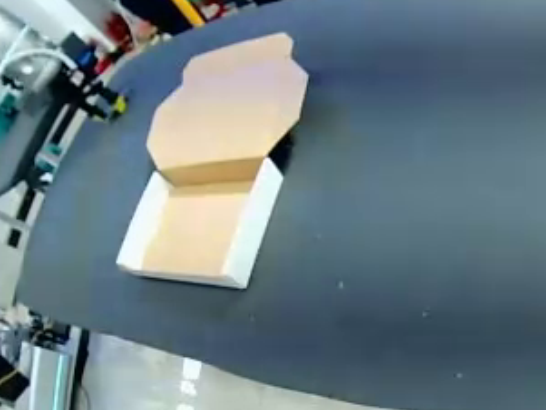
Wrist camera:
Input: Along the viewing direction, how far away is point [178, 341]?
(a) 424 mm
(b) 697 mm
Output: (a) 424 mm
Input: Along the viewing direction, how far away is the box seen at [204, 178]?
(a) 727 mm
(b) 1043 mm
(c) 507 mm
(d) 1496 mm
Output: (c) 507 mm
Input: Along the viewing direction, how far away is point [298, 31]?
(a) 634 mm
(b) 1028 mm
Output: (a) 634 mm
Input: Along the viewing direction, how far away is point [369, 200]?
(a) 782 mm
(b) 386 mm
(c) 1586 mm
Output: (b) 386 mm
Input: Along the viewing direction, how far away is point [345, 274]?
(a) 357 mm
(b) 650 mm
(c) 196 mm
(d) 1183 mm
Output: (a) 357 mm
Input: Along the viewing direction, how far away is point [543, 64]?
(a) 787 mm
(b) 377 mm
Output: (b) 377 mm
